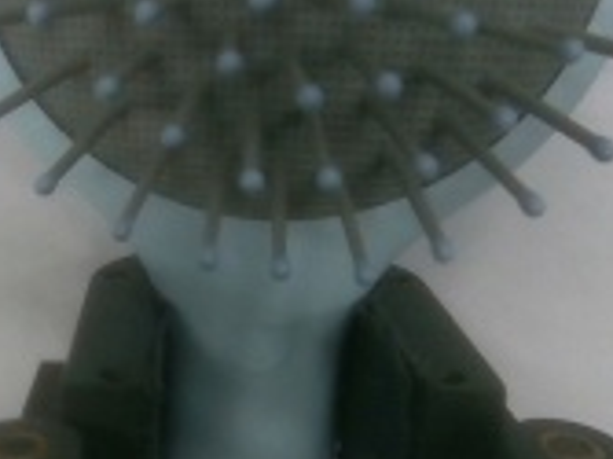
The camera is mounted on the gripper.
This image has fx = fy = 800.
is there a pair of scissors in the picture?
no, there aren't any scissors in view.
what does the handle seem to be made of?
smooth plastic
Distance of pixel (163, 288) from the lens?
about 8.4 cm
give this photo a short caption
a pale blue hairbrush between gripper fingers
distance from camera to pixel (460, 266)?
about 11.0 cm
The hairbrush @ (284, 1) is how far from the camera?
about 7.1 cm
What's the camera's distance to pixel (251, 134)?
about 7.4 cm
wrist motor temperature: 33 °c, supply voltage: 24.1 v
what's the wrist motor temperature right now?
33 °c
